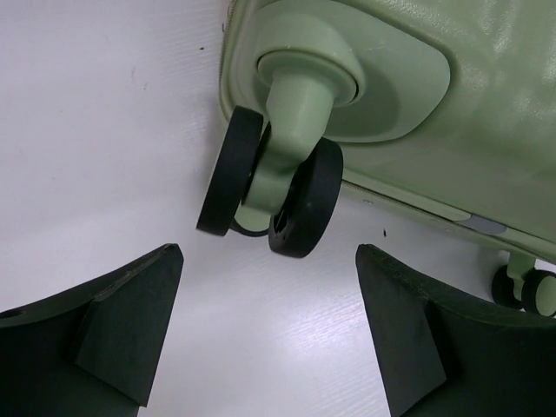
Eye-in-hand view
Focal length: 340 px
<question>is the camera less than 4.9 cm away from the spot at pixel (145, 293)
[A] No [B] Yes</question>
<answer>[A] No</answer>
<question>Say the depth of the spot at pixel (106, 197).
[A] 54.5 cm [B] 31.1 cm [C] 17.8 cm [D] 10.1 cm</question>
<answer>[B] 31.1 cm</answer>
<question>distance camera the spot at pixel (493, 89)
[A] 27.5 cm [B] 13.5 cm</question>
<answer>[B] 13.5 cm</answer>
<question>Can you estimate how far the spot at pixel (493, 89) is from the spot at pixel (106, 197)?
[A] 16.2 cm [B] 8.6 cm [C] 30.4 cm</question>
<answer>[C] 30.4 cm</answer>
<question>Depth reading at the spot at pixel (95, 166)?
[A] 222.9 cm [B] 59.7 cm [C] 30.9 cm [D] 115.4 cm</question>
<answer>[C] 30.9 cm</answer>
